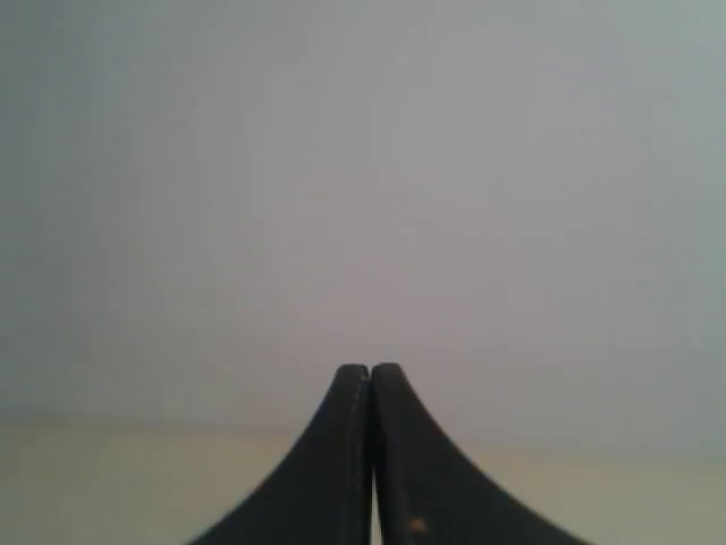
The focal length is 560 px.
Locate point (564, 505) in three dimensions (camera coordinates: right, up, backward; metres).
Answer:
(0.209, -0.262, -0.580)

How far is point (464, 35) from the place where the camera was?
581 mm

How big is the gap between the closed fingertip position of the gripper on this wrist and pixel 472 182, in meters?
0.52

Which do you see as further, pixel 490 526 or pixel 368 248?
pixel 368 248

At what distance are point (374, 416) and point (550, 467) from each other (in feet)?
2.05

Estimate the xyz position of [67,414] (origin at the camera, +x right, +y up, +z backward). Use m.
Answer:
(-0.391, -0.218, -0.751)

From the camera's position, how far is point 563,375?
0.65 m

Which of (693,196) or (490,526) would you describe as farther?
(693,196)

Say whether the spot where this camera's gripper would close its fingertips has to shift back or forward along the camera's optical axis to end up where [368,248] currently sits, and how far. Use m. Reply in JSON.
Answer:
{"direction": "forward", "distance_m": 0.519}

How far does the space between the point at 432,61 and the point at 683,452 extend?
0.53 metres

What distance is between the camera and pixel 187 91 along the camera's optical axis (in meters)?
0.63

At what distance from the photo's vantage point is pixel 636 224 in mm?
595

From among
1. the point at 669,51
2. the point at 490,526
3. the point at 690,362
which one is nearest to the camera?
the point at 490,526

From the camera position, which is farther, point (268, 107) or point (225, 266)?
point (225, 266)

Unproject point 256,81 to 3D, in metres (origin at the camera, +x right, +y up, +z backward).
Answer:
(-0.115, 0.186, -0.617)

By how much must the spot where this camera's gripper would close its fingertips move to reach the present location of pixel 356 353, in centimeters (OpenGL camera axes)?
(-0.7, -9.0, -55.2)

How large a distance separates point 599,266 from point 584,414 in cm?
18.3

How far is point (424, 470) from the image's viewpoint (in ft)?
0.25

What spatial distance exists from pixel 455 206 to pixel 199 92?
313 mm

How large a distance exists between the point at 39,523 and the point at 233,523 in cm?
64.2

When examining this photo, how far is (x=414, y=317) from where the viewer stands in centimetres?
65.2

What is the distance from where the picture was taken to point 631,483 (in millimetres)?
612

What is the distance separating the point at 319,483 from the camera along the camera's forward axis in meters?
0.07

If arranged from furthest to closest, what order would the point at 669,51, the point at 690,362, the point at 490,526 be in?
the point at 690,362 > the point at 669,51 > the point at 490,526

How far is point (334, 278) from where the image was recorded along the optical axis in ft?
2.14

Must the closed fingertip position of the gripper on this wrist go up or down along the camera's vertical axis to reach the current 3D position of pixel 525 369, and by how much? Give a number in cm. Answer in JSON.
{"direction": "down", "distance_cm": 10.4}

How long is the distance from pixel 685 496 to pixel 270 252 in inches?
20.37
